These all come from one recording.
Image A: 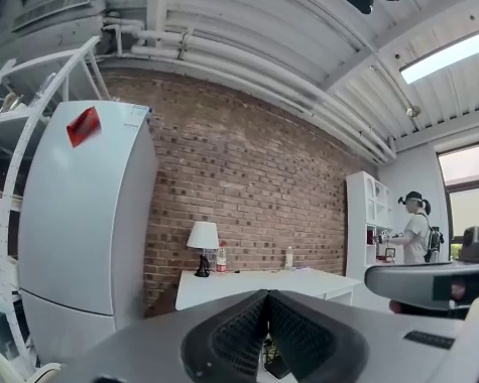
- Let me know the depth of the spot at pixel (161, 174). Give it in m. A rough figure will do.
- 1.1 meters
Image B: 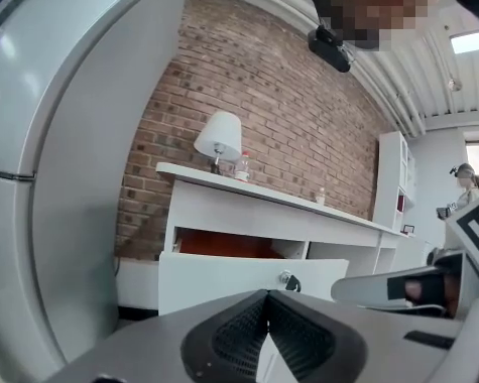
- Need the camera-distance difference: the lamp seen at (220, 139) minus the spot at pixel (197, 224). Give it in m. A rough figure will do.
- 0.3 meters
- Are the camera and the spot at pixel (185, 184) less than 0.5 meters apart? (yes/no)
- yes
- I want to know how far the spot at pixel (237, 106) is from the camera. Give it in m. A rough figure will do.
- 0.9 meters
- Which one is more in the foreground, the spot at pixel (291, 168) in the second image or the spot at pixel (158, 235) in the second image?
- the spot at pixel (158, 235) in the second image
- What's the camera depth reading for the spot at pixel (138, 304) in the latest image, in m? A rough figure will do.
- 0.6 meters
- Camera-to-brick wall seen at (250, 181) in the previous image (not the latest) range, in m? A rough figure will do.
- 1.3 meters
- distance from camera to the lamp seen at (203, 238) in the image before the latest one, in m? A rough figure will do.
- 0.9 meters
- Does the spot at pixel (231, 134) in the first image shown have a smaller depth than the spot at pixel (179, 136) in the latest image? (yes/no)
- no
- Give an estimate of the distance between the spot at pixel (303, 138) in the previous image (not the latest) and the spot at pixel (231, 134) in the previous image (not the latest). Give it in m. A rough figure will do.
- 0.9 meters
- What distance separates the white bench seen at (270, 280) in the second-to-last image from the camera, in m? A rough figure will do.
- 0.9 meters
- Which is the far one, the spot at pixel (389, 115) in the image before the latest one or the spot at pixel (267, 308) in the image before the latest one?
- the spot at pixel (389, 115) in the image before the latest one
